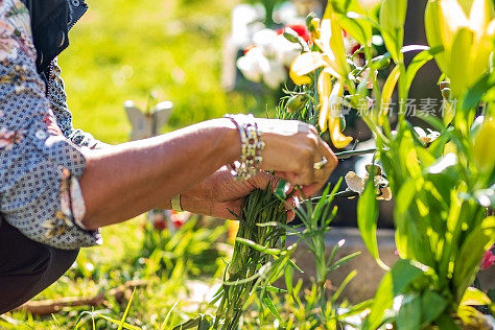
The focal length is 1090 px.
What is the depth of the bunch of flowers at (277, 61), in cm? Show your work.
Endpoints: (301, 24), (267, 88)
Real size: about 24.7 cm
Apparent size = sqrt((301 - 267)^2 + (88 - 24)^2) = 72 px
Depth = focal length * real size / apparent size = 1090 * 24.7 / 72 = 373.9 cm
